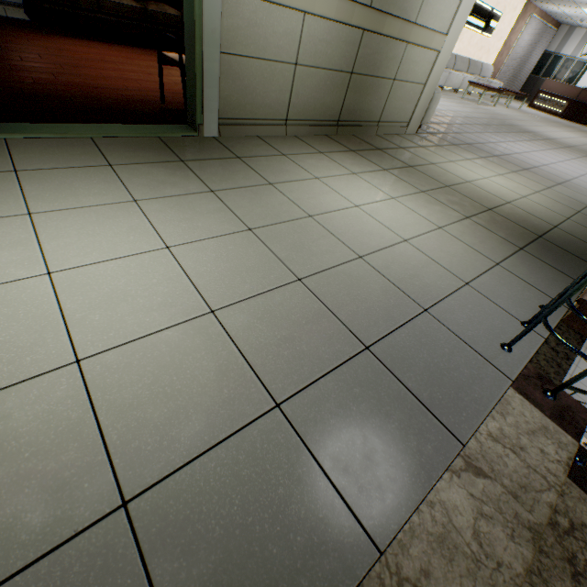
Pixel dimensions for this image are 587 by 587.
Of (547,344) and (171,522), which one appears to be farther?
(547,344)

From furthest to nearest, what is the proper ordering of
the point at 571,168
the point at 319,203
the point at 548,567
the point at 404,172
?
the point at 571,168 > the point at 404,172 > the point at 319,203 > the point at 548,567

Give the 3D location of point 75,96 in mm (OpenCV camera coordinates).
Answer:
(-2080, -1879, 2803)

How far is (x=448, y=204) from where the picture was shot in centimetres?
280

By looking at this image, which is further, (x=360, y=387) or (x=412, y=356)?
(x=412, y=356)

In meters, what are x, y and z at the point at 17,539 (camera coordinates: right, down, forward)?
(-0.65, 0.58, 0.69)

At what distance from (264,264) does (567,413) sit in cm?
155

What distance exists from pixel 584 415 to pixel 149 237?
7.34 ft

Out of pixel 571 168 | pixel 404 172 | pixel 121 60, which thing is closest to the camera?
pixel 404 172

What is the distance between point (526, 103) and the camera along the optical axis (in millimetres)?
16672

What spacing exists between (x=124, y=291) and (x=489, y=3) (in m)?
16.5

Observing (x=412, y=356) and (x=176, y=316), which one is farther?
(x=412, y=356)

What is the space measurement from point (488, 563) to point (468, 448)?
33 cm

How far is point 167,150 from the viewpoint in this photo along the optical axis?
2367mm

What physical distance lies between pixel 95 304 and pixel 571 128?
646 inches

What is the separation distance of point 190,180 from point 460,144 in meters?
4.82

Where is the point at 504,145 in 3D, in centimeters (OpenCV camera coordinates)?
(411, -288, 570)

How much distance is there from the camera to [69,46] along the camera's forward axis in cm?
416

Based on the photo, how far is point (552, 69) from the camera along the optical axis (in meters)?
15.2

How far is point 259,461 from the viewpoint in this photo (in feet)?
2.98

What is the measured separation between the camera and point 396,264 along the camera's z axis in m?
1.87

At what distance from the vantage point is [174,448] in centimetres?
89

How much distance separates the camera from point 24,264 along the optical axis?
1260 millimetres
